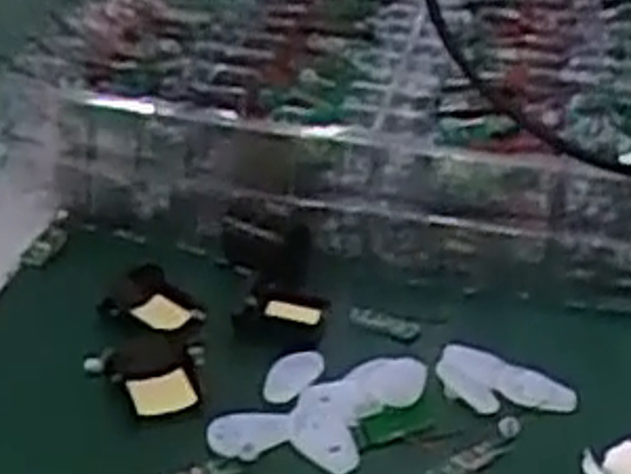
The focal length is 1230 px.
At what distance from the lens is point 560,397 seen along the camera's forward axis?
21.12 inches

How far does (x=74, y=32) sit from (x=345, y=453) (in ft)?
1.077

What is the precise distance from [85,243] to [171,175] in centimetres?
5.7

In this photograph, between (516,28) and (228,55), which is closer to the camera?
(228,55)

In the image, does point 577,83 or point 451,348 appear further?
point 577,83

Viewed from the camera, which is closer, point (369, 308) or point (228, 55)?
point (369, 308)

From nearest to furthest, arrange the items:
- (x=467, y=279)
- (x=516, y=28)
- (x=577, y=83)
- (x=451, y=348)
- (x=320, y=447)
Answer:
(x=320, y=447) → (x=451, y=348) → (x=467, y=279) → (x=577, y=83) → (x=516, y=28)

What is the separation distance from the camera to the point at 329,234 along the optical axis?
64.5 cm

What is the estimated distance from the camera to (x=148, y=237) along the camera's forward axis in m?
0.644

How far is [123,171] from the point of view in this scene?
655mm

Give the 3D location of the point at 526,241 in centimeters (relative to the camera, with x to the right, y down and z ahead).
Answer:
(10.9, 0.2, 62.6)

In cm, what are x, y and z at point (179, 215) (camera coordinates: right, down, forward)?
(-7.2, -1.1, 66.0)

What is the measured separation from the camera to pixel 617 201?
61.2 centimetres

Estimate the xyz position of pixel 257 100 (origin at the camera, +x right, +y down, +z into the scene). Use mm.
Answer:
(-31, -75, 681)

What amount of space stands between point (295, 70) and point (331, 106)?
0.059 metres

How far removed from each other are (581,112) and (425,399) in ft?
0.705

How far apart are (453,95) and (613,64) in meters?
0.130

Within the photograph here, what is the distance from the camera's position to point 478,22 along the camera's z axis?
2.738 ft

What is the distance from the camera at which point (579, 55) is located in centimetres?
76.5

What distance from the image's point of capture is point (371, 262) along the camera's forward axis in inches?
25.43

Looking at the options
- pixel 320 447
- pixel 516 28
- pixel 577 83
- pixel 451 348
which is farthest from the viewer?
pixel 516 28

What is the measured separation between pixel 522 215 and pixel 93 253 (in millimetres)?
217

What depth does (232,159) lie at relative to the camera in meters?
0.650
